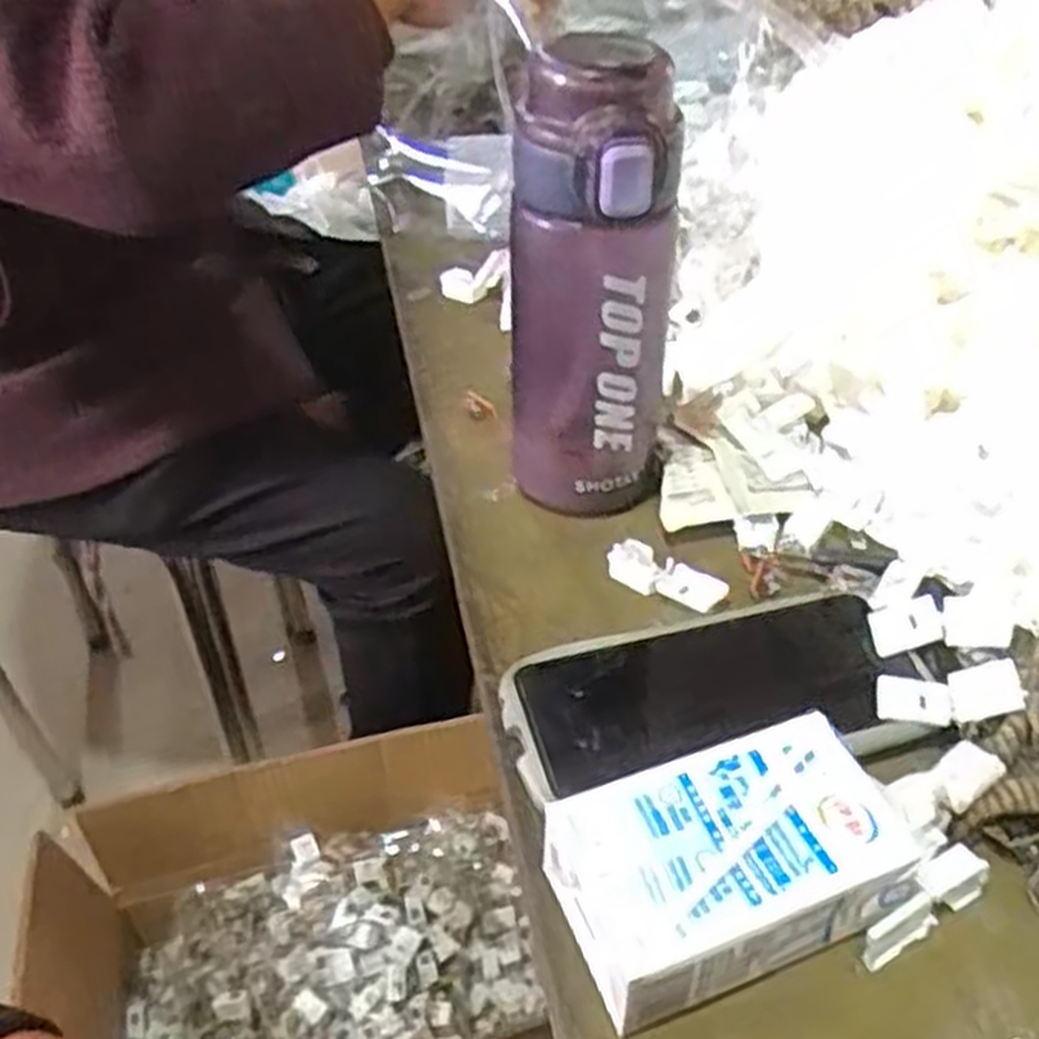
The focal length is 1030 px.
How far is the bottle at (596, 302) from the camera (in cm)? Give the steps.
Edge pixels: (596, 32), (596, 517)
Actual size ≈ 21.2 cm
Apparent size = 517 - 32 = 485 px
Distance = focal length × actual size / apparent size = 1030 × 21.2 / 485 = 45.0 cm
